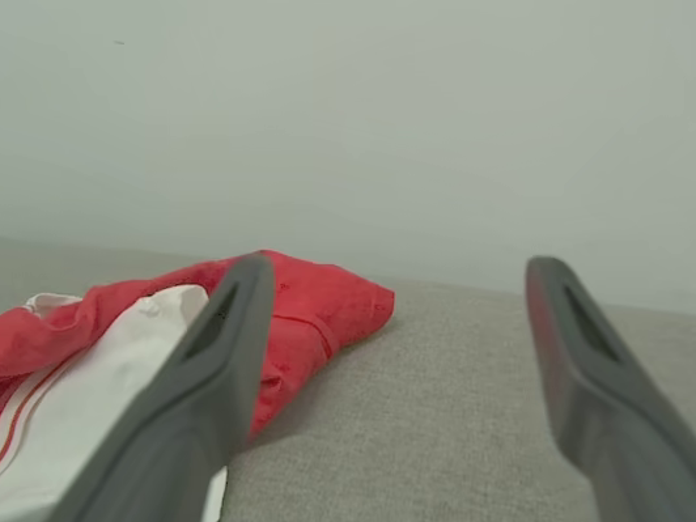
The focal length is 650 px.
### Point column 117, row 241 is how far from the camera?
789 mm.

### Is point column 50, row 253 located more distant from the camera compared to point column 300, row 280? True or false?
True.

### Check if point column 611, row 198 is closer to camera than point column 47, row 213. True or false?
True.

### Let me know the depth of point column 30, row 246.
599 mm.

